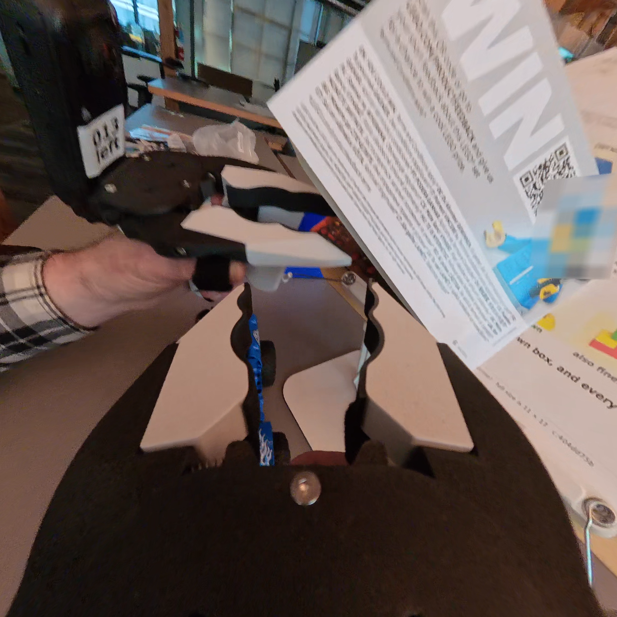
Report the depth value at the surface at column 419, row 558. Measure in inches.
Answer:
1.6 in
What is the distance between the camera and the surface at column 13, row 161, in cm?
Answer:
214.1 cm
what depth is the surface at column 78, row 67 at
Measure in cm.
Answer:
11.2 cm
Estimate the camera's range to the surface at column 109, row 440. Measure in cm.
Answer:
6.1 cm
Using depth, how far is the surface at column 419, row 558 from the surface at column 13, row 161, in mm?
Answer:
3467 mm
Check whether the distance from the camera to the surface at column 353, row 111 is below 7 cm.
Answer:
no
